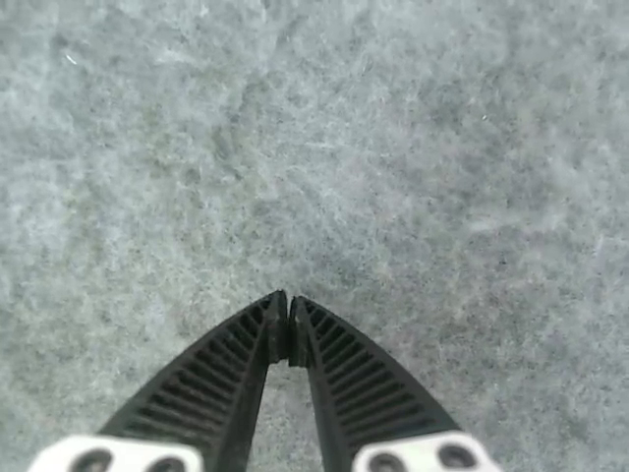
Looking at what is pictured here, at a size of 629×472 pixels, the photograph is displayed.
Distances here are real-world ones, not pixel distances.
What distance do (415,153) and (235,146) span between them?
0.06m

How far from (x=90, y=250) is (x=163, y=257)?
0.070 feet

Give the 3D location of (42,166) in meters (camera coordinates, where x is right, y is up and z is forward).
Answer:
(-0.084, 0.021, 0.134)

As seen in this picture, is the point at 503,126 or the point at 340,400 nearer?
the point at 340,400

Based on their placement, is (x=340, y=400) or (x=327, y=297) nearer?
(x=340, y=400)

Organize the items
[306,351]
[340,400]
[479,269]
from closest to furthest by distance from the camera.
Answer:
[340,400] → [306,351] → [479,269]

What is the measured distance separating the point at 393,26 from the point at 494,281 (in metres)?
0.10

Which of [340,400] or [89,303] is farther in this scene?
[89,303]

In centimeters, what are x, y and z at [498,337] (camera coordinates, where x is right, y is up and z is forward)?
(6.3, -3.6, 15.9)

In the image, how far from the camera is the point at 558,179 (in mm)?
165

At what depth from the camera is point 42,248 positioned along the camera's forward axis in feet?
0.44

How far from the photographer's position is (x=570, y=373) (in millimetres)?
164

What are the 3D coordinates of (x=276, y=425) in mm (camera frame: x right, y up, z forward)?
(-15, -61, 145)

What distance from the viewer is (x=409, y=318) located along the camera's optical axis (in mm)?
153

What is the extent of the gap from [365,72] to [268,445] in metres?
0.13

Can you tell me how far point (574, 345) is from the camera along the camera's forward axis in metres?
0.17

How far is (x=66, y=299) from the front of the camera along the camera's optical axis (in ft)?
0.44

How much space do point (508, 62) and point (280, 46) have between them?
0.08 metres

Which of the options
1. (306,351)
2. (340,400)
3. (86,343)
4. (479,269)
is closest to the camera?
(340,400)

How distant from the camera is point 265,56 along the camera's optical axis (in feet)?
0.48

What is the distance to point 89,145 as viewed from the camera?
0.14m

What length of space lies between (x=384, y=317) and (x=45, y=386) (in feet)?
0.35

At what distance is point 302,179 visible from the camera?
14.7 cm
